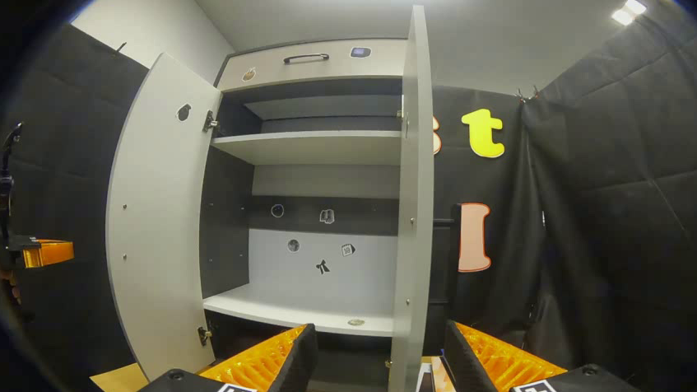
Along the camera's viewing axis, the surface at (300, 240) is 0.541 meters out.
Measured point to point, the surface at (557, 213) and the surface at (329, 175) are 0.504 meters apart.
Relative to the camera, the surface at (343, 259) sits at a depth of 0.518 meters.
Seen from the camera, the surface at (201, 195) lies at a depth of 0.439 meters.
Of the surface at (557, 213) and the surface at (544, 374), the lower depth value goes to the surface at (544, 374).
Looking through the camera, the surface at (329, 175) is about 0.547 meters away.
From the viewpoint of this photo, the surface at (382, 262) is 0.501 meters away.
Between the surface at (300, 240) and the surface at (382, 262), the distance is 0.177 meters.
